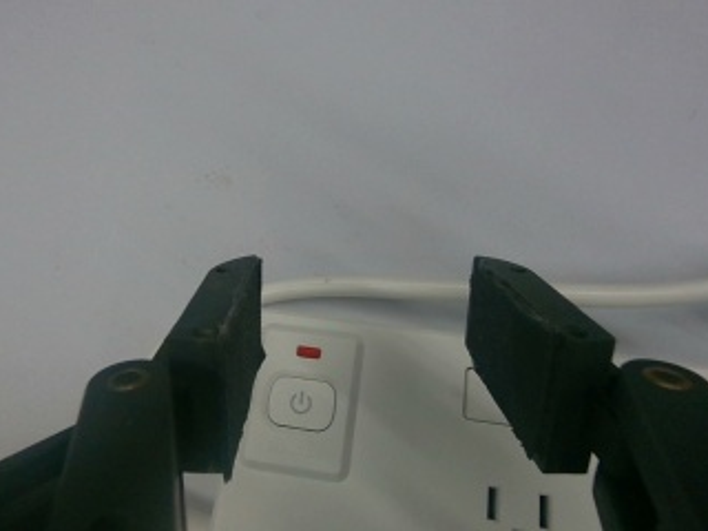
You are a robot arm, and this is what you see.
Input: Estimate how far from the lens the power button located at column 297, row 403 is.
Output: ~12 cm
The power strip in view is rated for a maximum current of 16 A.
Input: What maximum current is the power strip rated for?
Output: The power strip is rated for a maximum of 16 A.
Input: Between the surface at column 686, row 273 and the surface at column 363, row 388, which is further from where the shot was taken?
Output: the surface at column 686, row 273
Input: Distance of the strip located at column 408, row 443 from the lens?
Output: ~12 cm
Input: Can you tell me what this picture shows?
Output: Two dark gripper fingers are held over a white power strip with a switch and a socket, with a white cable behind it on a pale surface.
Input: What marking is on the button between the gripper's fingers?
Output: It has a power symbol, a broken circle with a short line at the top.
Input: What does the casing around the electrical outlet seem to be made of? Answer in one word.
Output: Plastic
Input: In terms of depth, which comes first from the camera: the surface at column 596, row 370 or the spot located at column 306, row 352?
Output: the surface at column 596, row 370
